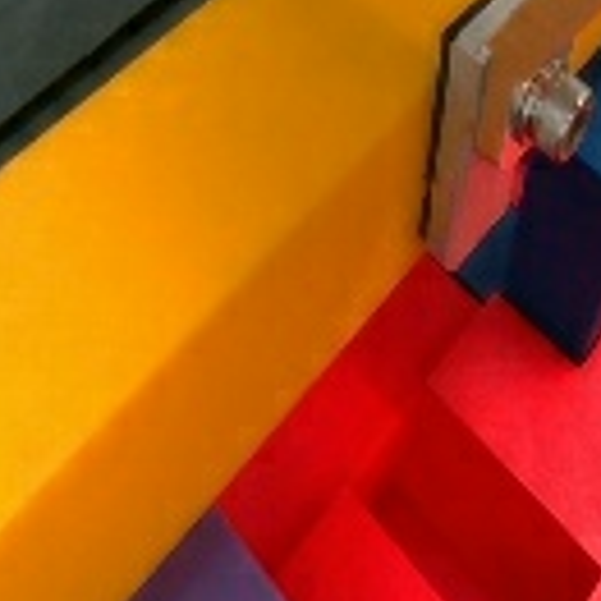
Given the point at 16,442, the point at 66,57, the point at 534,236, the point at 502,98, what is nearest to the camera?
the point at 16,442

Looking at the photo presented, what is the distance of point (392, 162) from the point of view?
0.373ft

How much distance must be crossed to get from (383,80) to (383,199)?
0.01 metres

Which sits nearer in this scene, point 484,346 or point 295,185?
point 295,185

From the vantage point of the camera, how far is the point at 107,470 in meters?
0.09

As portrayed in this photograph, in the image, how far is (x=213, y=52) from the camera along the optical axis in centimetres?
11.6

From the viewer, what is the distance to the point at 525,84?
0.353 ft

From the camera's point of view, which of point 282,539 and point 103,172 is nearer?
point 103,172

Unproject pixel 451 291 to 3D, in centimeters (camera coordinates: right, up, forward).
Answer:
(5.1, 0.2, 23.8)

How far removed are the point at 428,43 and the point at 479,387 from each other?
11.2 cm

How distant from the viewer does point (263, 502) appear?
21.1 centimetres

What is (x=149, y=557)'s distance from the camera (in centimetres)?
11.5

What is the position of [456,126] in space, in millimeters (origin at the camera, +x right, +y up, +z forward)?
(25, 21, 112)

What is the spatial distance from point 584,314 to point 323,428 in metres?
0.08

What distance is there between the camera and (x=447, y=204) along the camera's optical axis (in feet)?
0.40

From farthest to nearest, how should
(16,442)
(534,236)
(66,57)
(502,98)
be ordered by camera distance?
(66,57) → (534,236) → (502,98) → (16,442)

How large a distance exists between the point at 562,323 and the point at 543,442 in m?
0.03

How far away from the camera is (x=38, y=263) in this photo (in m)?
0.10

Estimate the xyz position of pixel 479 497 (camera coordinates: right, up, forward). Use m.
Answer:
(0.055, -0.045, 0.217)

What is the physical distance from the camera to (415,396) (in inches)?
8.75

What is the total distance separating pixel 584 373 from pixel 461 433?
4.0 centimetres

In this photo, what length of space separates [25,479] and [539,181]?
0.479 ft

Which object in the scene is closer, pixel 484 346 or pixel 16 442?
pixel 16 442
